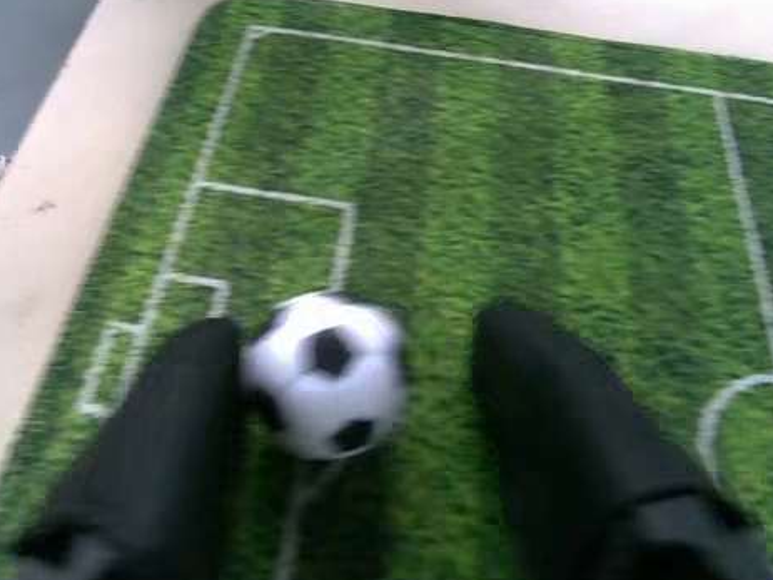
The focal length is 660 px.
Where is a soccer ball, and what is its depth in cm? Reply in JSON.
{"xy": [326, 376], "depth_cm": 8.4}
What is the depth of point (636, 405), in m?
0.070
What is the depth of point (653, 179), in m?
0.136
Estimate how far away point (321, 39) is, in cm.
15.3
